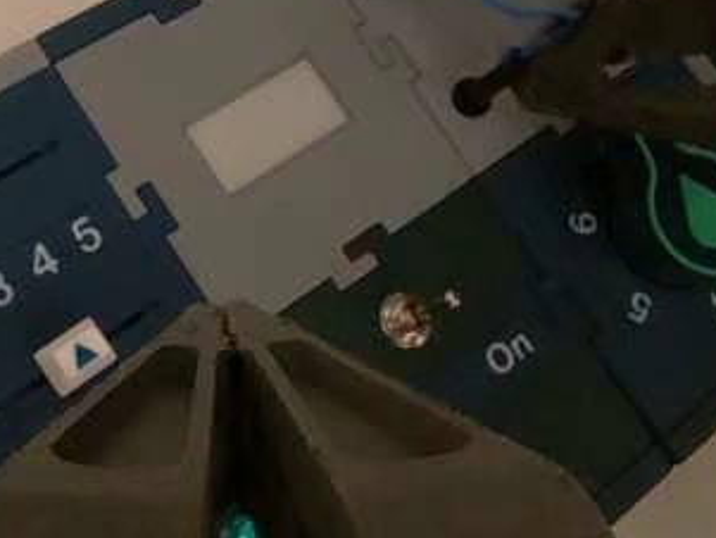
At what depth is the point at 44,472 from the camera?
0.280 feet

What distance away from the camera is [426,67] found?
0.348 m

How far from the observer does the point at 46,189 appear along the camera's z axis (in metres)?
0.289

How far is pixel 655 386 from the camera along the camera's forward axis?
1.170 ft

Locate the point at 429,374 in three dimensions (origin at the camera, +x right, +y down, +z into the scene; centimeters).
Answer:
(2.0, 3.1, 32.6)

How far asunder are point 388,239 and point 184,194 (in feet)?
0.218

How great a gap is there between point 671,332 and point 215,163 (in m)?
0.161

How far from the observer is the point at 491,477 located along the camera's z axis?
0.088 m

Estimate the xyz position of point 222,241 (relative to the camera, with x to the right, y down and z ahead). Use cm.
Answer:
(-4.1, -0.8, 30.8)

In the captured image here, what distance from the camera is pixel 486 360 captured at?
1.098 ft

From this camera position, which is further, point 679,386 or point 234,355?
point 679,386

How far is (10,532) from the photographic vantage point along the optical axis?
7.6 cm

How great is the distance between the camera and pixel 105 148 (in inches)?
11.76

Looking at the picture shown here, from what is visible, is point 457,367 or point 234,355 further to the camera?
point 457,367

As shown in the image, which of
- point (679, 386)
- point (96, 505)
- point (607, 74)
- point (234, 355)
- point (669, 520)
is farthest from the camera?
point (669, 520)

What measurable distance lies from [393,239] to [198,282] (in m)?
0.065

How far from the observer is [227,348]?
0.121 m

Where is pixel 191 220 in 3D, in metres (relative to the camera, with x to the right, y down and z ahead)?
(-0.050, -0.014, 0.305)

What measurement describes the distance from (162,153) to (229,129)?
2.3 cm

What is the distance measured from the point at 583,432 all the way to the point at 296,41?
15.1 centimetres

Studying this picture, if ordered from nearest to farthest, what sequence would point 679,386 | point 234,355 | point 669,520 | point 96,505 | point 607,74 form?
point 96,505 → point 234,355 → point 607,74 → point 679,386 → point 669,520
